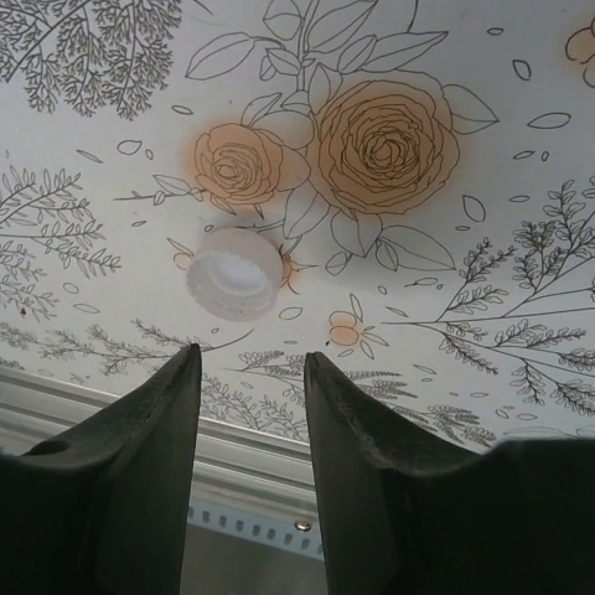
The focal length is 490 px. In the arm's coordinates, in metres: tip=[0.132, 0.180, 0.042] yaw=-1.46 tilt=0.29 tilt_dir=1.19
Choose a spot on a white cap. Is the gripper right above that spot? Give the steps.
White cap: pixel (236, 273)
Going straight down, the gripper lands at: (275, 294)
Error right in the image ~ -0.013 m
Error up in the image ~ 0.006 m
Image right, in the arm's axes = (cos(yaw), sin(yaw)) = (cos(-1.46), sin(-1.46)) = (0.111, -0.994)
Image up, in the arm's axes = (-sin(yaw), cos(yaw)) = (0.994, 0.111)
Move = error right * image right + error up * image up = -0.013 * (0.111, -0.994) + 0.006 * (0.994, 0.111) = (0.005, 0.014) m
New position = tip + move = (0.132, 0.180) + (0.005, 0.014) = (0.137, 0.194) m
Distance to move = sqrt(0.005**2 + 0.014**2) = 0.015 m
Lined up (within 0.02 m)? 0.015 < 0.02, so yes
